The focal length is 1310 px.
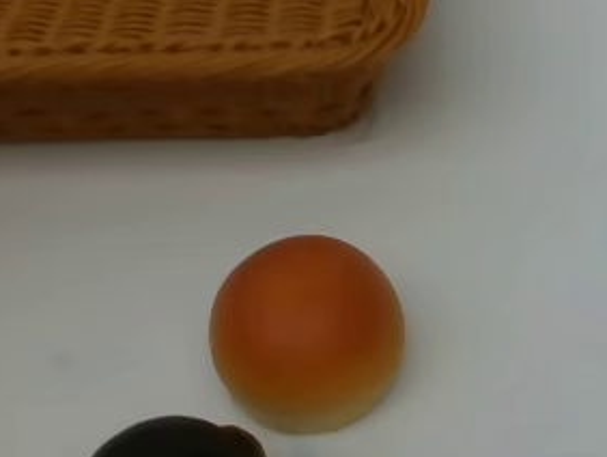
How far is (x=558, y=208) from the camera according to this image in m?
0.51

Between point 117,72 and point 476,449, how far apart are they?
0.635 ft

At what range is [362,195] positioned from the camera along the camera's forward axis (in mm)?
527

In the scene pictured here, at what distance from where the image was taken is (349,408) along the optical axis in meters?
0.44

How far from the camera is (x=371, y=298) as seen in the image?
44.2 centimetres

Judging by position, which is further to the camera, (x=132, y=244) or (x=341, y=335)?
(x=132, y=244)

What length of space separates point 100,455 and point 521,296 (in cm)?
16.9

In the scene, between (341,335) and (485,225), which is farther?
(485,225)

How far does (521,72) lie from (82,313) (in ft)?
0.70

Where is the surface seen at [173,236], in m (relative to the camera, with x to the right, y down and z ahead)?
(-0.051, 0.003, 0.523)

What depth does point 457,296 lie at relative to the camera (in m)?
0.48

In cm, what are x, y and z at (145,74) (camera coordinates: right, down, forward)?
(-5.8, -5.7, 49.9)

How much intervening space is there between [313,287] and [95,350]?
98mm

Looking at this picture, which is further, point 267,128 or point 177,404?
point 267,128

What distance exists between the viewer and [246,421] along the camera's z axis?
0.46 meters

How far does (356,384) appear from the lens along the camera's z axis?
437 millimetres

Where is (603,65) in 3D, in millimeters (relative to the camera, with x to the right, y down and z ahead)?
(131, -71, 563)

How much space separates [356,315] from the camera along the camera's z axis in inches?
17.12

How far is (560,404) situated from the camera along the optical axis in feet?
1.47

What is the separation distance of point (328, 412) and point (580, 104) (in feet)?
0.63

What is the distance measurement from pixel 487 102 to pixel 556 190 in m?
0.06
